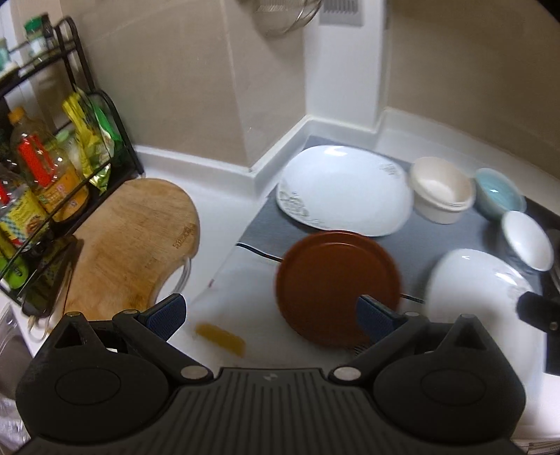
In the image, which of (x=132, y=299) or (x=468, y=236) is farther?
(x=468, y=236)

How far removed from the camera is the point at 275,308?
293 millimetres

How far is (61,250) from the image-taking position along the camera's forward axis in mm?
376

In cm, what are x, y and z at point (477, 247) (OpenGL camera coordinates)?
(33.2, -2.4, -32.8)

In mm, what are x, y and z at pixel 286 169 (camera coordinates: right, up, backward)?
(22, 105, -431)

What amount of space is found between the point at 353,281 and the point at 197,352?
0.200 m

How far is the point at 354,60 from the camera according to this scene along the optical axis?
38.4 cm

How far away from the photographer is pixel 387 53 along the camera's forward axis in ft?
1.363

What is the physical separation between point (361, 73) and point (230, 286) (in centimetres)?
42.7

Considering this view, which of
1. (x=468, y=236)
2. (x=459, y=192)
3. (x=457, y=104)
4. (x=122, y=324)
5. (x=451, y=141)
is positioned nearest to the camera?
(x=122, y=324)

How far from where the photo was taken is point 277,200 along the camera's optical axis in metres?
0.417

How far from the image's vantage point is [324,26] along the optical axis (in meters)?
0.353

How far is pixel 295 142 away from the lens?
1.593ft

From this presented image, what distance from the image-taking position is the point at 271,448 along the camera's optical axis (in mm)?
36

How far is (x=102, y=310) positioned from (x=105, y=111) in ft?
1.237

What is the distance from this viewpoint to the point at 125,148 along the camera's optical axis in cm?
46.8

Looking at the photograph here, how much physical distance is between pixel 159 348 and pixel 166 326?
4.7cm

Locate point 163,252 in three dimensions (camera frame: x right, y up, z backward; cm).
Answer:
(-15.9, -2.9, -35.8)

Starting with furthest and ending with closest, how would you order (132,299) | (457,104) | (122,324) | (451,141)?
(451,141) → (457,104) → (132,299) → (122,324)

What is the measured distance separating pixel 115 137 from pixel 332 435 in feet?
1.816

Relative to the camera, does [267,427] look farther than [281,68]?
No

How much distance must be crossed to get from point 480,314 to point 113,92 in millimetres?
734

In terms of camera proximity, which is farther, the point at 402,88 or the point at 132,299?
the point at 402,88
